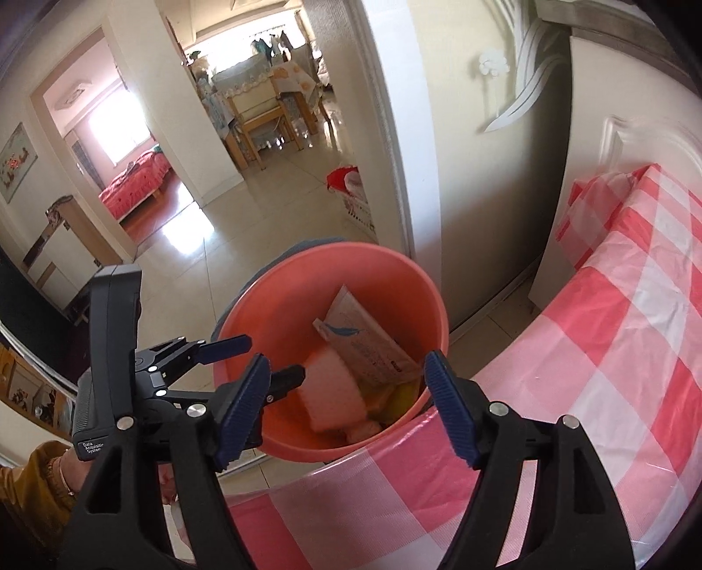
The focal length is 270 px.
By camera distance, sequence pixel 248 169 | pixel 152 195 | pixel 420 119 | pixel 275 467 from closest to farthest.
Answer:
1. pixel 420 119
2. pixel 275 467
3. pixel 248 169
4. pixel 152 195

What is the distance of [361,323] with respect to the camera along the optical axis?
1.022 ft

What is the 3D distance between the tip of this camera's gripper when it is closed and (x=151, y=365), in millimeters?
150

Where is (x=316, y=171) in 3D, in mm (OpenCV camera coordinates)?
(-198, -748, 1641)

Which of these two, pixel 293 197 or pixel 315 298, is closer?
pixel 315 298

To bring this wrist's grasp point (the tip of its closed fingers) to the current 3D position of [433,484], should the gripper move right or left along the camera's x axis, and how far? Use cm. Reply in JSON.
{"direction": "right", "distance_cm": 3.6}

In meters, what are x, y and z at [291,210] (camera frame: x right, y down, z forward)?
(-0.302, -0.411, 1.409)

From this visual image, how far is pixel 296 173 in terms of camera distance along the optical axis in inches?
67.53

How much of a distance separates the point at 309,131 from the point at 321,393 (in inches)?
96.16

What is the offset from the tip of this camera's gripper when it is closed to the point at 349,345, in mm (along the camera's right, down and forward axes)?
(2, 40, 207)

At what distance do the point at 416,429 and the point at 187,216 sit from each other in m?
2.343

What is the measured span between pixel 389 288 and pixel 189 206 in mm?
2391

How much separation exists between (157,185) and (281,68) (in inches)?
87.92

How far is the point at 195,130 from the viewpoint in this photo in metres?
1.525

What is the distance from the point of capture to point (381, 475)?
9.6cm

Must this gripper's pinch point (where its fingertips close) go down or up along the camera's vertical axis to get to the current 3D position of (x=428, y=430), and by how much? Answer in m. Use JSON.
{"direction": "down", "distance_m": 0.028}

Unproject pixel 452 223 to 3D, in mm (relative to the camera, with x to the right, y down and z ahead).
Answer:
(174, -103, 413)

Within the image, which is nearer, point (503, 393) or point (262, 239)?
point (503, 393)

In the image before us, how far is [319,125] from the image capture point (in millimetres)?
2237

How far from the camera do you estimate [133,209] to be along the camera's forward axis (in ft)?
8.723

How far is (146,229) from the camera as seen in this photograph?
2121mm

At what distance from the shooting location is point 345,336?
0.331m

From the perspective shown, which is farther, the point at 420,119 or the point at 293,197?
the point at 293,197

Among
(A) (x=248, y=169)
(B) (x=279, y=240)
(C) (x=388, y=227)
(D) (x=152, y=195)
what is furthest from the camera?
(D) (x=152, y=195)

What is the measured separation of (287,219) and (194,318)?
0.691 metres

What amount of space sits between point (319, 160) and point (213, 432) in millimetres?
1923

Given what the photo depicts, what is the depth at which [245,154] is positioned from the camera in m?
1.925
